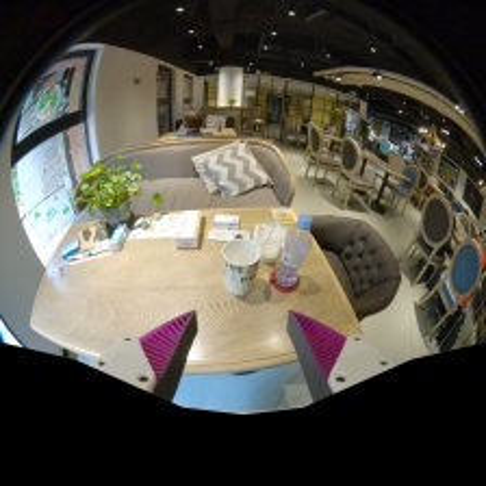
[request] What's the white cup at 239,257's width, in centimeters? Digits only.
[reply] 7.3
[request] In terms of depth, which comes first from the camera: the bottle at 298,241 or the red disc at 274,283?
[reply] bottle
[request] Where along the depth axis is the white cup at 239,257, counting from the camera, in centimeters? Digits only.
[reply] 48.1
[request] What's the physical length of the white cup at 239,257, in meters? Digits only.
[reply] 0.146
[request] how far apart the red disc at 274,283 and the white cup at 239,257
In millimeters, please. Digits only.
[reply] 133
